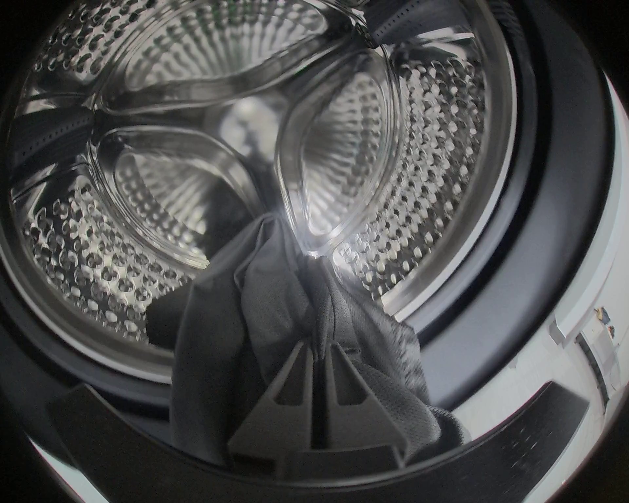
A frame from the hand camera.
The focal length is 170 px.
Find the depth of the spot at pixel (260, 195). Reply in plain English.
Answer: The spot at pixel (260, 195) is at a depth of 23.3 cm.
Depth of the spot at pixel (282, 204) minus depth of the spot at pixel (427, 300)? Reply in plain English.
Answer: The offset in depth of the spot at pixel (282, 204) relative to the spot at pixel (427, 300) is 14.6 cm.
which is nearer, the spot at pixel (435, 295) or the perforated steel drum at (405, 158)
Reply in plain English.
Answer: Between the perforated steel drum at (405, 158) and the spot at pixel (435, 295), the nearer to the camera turns out to be the spot at pixel (435, 295).
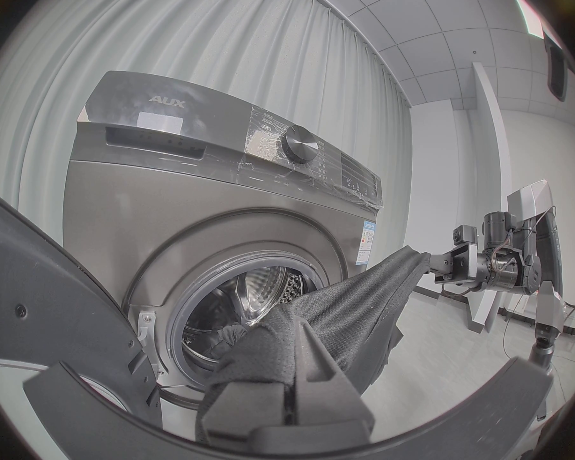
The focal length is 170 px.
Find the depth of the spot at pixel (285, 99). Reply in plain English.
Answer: The spot at pixel (285, 99) is at a depth of 78.6 cm.
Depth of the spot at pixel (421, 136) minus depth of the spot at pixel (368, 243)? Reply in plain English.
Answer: The offset in depth of the spot at pixel (421, 136) relative to the spot at pixel (368, 243) is 146.1 cm.
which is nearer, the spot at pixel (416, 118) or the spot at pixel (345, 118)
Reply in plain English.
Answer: Between the spot at pixel (345, 118) and the spot at pixel (416, 118), the nearer to the camera turns out to be the spot at pixel (345, 118).
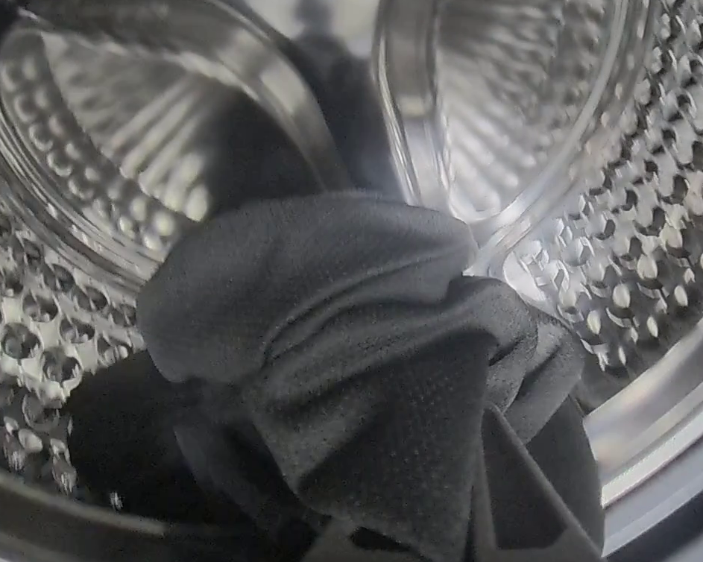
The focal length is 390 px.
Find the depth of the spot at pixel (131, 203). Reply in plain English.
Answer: The spot at pixel (131, 203) is at a depth of 27.5 cm.
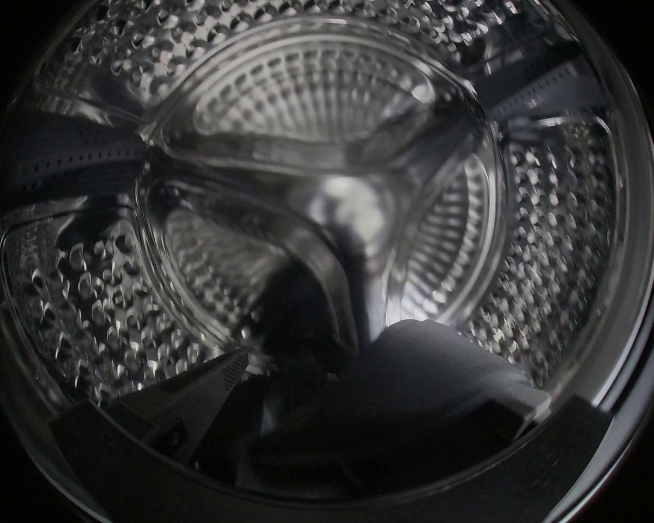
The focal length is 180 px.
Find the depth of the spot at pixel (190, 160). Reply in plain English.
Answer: The spot at pixel (190, 160) is at a depth of 14.1 cm.
